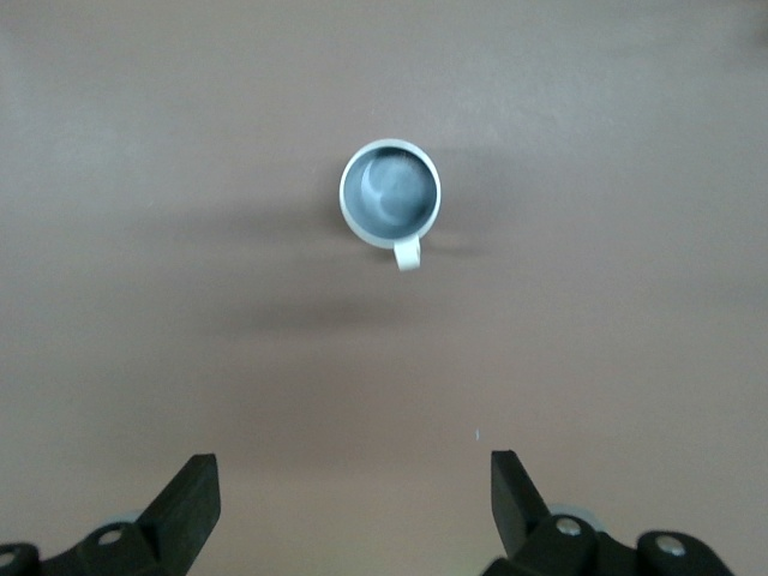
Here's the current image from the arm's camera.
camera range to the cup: 47 cm
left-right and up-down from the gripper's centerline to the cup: Right 2 cm, up 13 cm
